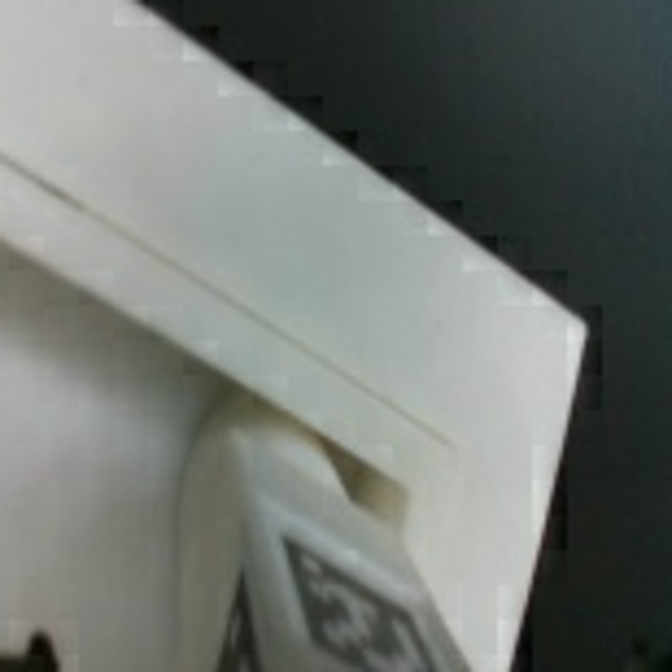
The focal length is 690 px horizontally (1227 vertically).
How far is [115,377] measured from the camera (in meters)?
0.136

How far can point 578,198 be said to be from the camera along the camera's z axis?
15.8 centimetres

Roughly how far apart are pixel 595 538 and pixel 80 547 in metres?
0.117

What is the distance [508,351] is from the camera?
0.412ft

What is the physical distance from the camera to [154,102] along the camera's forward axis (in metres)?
0.106

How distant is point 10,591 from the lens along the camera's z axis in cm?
13.5

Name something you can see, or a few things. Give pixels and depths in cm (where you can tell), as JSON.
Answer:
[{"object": "plate", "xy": [63, 377], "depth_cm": 13.3}, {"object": "leg", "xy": [346, 661]}]

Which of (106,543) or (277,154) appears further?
(106,543)

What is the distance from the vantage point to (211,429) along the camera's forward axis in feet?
0.442

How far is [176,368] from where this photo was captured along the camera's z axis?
13.8 centimetres

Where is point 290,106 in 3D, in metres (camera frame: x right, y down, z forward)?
(-0.009, -0.027, 0.141)

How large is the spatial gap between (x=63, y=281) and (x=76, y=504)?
1.00 inches

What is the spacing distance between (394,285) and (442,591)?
3.4 centimetres

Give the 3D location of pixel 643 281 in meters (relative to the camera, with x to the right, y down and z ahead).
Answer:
(0.071, -0.007, 0.164)

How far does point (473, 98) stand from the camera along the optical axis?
15.0 centimetres

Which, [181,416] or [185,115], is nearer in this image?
[185,115]

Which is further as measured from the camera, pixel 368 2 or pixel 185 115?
pixel 368 2
